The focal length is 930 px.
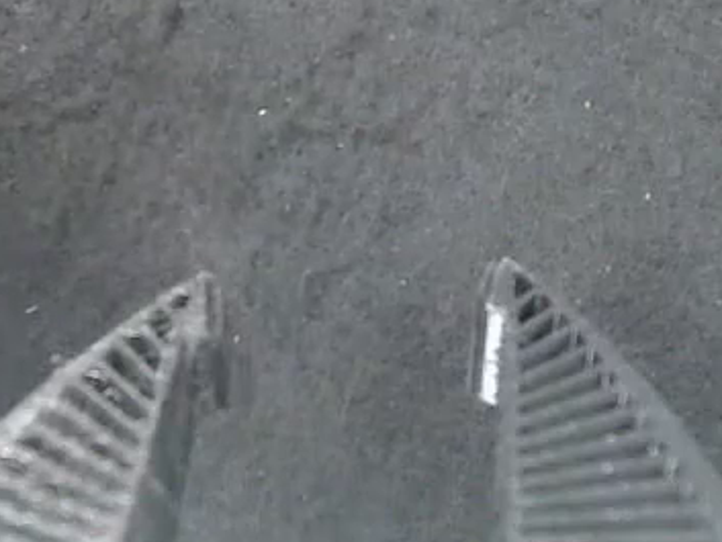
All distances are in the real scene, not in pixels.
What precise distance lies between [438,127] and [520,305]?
0.053 m

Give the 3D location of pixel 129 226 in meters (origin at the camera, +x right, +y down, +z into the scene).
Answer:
(-0.041, -0.008, 0.163)

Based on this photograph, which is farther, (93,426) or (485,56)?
(485,56)

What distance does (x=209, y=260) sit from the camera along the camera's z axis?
0.532 feet

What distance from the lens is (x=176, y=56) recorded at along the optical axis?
0.168 m

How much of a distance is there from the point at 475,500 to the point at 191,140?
0.079m

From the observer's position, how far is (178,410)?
4.40 inches

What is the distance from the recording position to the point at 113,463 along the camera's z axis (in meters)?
0.096

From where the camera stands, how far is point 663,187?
0.167 metres

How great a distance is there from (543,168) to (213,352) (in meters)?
0.074

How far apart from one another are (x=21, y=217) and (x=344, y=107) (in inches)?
2.41

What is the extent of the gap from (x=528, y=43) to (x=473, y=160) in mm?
25

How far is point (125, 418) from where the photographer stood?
102 millimetres

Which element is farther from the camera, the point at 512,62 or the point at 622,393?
the point at 512,62

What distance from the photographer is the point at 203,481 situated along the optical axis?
0.514 ft

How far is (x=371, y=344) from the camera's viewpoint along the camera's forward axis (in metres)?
0.161

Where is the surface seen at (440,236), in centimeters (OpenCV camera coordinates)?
(1.4, -0.6, 16.4)

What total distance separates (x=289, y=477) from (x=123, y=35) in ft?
0.278

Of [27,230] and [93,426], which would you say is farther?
[27,230]

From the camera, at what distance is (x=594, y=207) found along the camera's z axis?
16.6 centimetres

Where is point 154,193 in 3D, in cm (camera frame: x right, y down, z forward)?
(-3.7, -1.4, 16.4)
